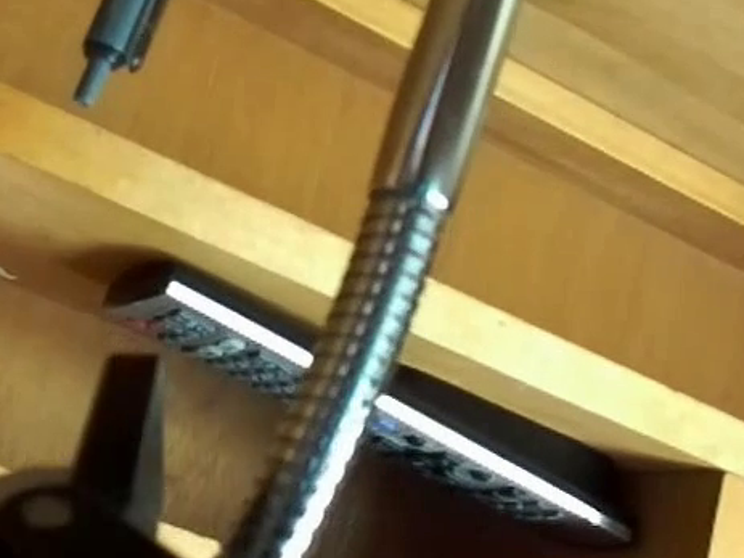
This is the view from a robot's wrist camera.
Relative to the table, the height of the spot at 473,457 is 183 mm.
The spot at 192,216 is 157 mm above the table.
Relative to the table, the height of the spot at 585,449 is 163 mm.
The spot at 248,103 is 52 mm above the table.
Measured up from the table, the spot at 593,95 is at 0 mm.
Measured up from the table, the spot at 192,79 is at 53 mm.
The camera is 259 mm above the table.
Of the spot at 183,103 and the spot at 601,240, the spot at 601,240 is lower.
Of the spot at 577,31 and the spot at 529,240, the spot at 529,240 is higher.
